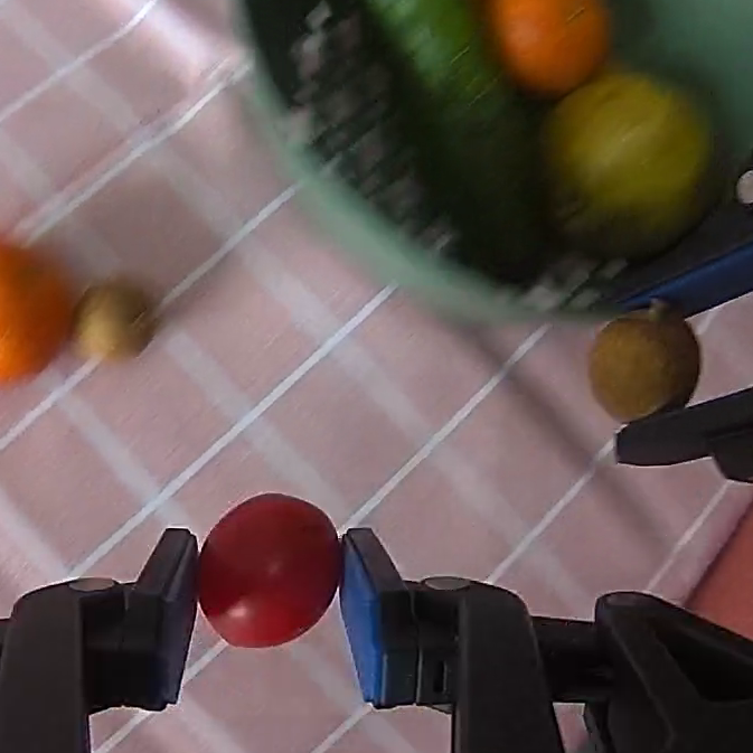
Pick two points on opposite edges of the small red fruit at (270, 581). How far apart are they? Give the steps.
Real size ≈ 2.9 cm
Endpoints: (270, 493), (270, 646)
Apparent size = 646 - 493 = 153 px
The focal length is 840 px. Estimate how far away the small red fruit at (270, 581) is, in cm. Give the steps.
Distance = focal length × real size / apparent size = 840 × 2.9 / 153 = 15.9 cm
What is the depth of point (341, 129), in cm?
29.1
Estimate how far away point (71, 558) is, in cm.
24.8
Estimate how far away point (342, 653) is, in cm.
25.1
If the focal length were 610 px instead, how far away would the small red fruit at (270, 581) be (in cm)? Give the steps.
Distance = focal length × real size / apparent size = 610 × 2.9 / 153 = 11.6 cm
